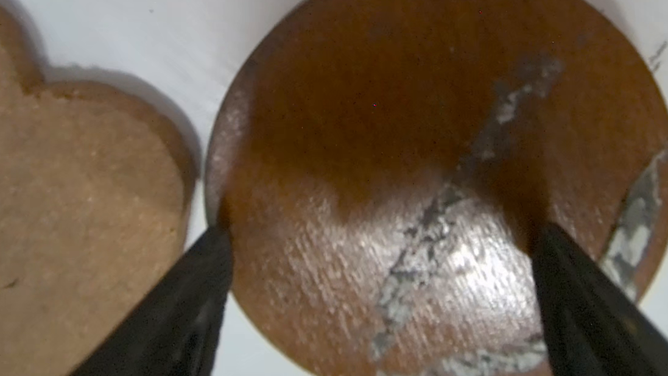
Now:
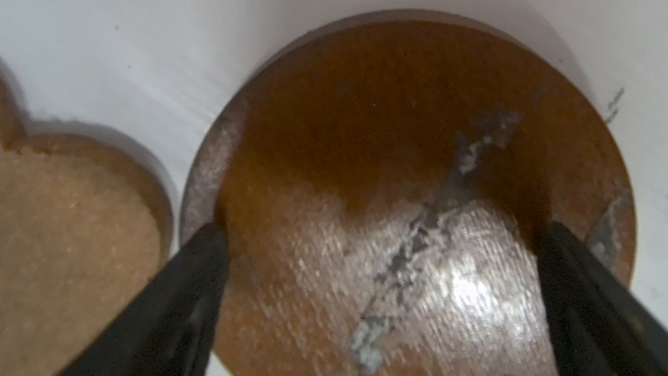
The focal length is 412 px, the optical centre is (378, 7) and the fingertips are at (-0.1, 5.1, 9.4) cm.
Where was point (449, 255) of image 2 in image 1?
[483, 209]
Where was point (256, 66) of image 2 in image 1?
[285, 11]
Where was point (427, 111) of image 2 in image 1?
[465, 56]
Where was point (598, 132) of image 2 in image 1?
[643, 82]
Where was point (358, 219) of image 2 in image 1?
[390, 169]
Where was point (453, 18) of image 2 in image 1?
out of view
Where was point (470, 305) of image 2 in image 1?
[502, 263]
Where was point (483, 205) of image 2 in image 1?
[519, 157]
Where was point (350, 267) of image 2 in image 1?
[380, 219]
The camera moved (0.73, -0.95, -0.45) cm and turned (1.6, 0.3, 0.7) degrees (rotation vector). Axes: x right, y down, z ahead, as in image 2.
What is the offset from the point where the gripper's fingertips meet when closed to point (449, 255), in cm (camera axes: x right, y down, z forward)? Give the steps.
Match in image 1: (483, 209)
Lens distortion: small
With the camera's turn undone = (483, 209) rotated by (-1.6, -0.3, -0.7) degrees = (485, 222)
Disparity in x = 485 - 449 = 36 px
Pixels from centre = 485 - 378 = 107 px
Depth = (focal length * move right - pixels from centre * move ahead) / disparity = (412 * 0.73 - 107 * (-0.45)) / 36 = (300.76 - (-48.15)) / 36 = 348.91 / 36 = 9.7 cm
Right of the camera ~ 1.7 cm
Down from the camera ~ 5.5 cm
Offset = (right, down, depth) - fingertips = (1.7, 5.5, 9.7) - (-0.1, 5.1, 9.4) = (1.8, 0.4, 0.3) cm
Between the fingers? yes
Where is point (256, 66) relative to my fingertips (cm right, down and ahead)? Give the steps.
Match in image 1: (285, 11)
Lens distortion: small
With the camera's turn undone = (285, 11) rotated by (-1.6, -0.3, -0.7) degrees = (283, 24)
Disparity in y = 24 - 66 = -42 px
Pixels from centre = 24 - 7 = 17 px
Depth = (focal length * move down - pixels from centre * move ahead) / disparity = (412 * (-0.95) - 17 * (-0.45)) / (-42) = (-391.4 - (-7.65)) / (-42) = -383.75 / (-42) = 9.1 cm
Right of the camera = (x - centre x) * depth / focal length = (256 - 378) * 9.1 / 412 = -2.7 cm
Down from the camera = (y - centre y) * depth / focal length = (66 - 7) * 9.1 / 412 = 1.3 cm
Offset = (right, down, depth) - fingertips = (-2.7, 1.3, 9.1) - (-0.1, 5.1, 9.4) = (-2.6, -3.8, -0.3) cm
Between the fingers? no
